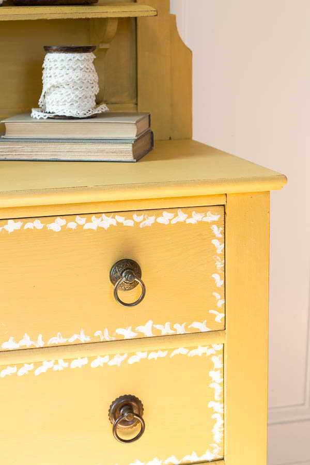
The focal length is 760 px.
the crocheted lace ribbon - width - 97 mm
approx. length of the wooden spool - 110 mm
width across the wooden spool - 73 mm
